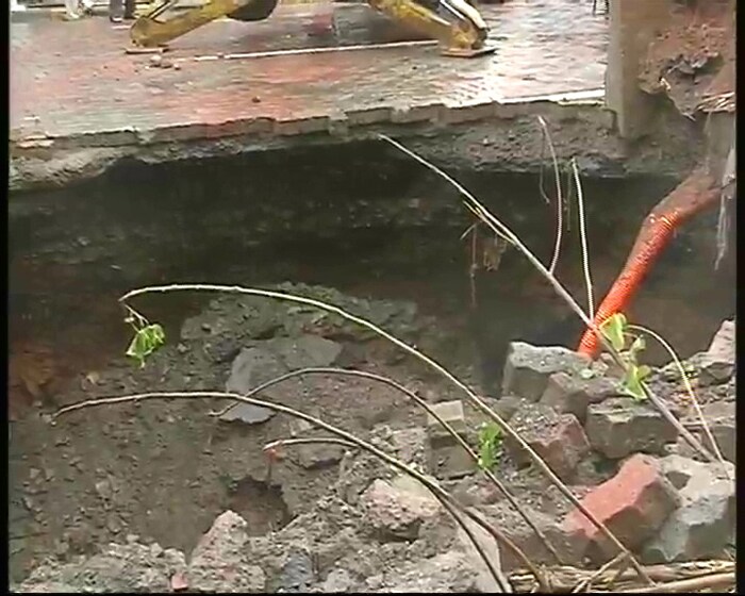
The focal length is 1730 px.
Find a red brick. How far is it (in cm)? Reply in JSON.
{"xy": [626, 507], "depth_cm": 355.0}
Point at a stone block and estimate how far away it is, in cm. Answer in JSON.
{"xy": [695, 513], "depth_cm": 356.8}
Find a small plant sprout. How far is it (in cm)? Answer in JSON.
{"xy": [628, 354], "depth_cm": 368.3}
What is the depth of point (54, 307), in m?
3.67
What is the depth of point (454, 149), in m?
3.79
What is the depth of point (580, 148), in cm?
383.3
